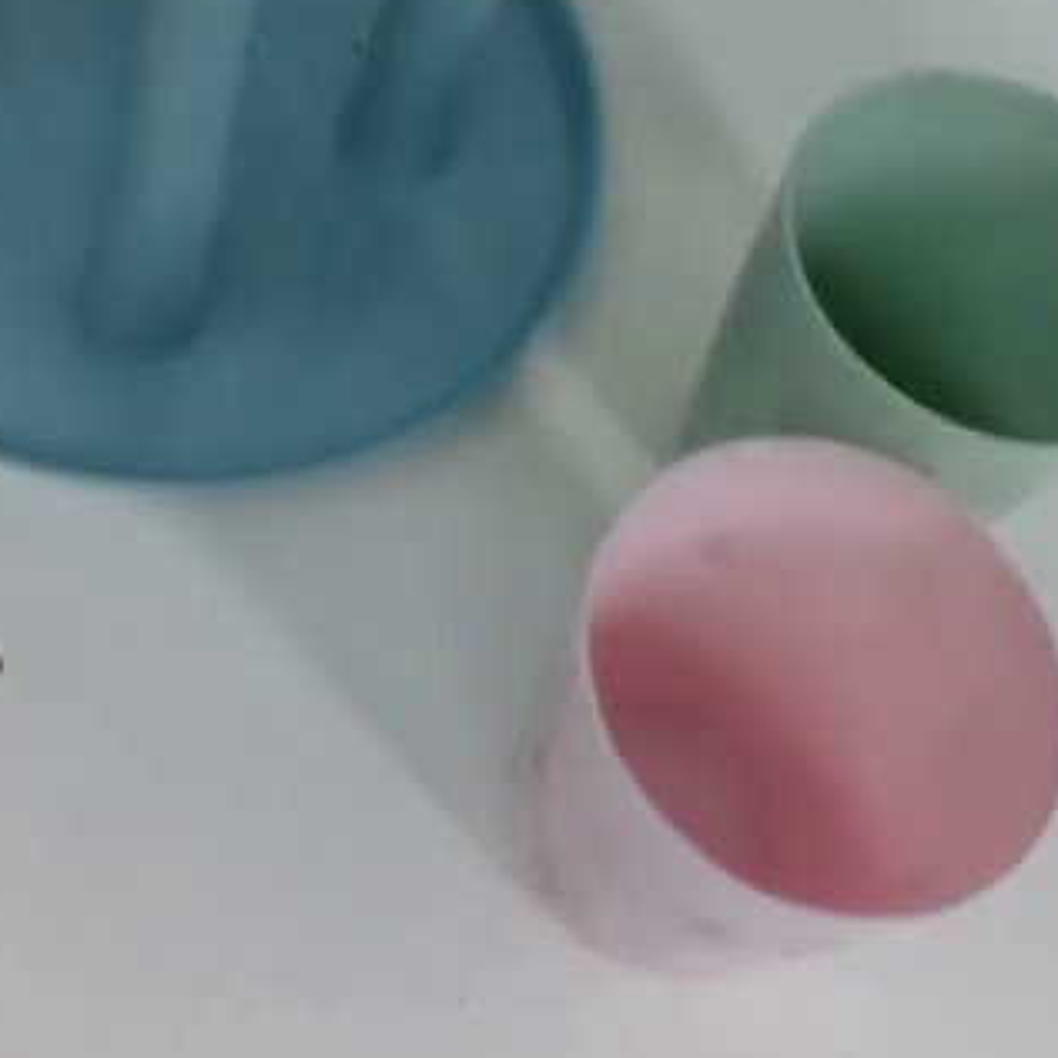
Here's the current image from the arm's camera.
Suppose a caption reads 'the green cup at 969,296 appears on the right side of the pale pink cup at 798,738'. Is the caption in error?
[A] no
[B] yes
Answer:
[A] no
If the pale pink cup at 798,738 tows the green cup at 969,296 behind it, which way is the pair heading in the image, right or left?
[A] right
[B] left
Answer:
[B] left
